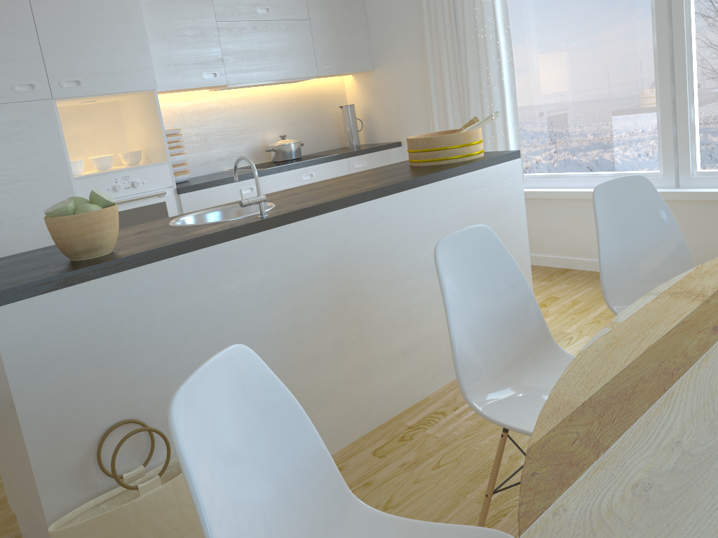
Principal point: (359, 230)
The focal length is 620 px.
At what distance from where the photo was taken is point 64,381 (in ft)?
5.56

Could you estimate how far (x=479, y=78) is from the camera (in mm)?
4279

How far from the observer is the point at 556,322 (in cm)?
333

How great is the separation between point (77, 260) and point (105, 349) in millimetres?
283

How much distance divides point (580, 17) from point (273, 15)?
82.2 inches

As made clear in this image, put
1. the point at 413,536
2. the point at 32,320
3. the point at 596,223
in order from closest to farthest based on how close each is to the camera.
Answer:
the point at 413,536 < the point at 32,320 < the point at 596,223

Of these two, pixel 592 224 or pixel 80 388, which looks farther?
pixel 592 224

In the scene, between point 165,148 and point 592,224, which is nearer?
point 165,148

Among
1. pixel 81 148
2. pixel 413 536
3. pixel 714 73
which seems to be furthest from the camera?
pixel 81 148

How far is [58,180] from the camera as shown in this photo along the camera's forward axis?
3.35 m

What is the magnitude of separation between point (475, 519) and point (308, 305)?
0.89 m

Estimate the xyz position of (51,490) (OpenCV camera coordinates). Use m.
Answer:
(-0.84, 0.71, 1.69)

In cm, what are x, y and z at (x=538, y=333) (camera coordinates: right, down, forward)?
(53, 30, 183)

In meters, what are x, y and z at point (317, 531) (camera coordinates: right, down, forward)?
(-0.08, 0.56, 1.15)

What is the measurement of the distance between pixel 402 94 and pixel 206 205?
75.2 inches

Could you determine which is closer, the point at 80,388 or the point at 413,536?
the point at 413,536

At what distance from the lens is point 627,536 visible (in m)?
0.74

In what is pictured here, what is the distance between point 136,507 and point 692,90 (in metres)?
3.42

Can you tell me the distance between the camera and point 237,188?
4.09m

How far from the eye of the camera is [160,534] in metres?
1.74

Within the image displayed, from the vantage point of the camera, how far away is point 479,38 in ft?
13.8

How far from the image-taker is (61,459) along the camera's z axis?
5.58 feet

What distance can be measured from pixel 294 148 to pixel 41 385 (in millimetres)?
3279
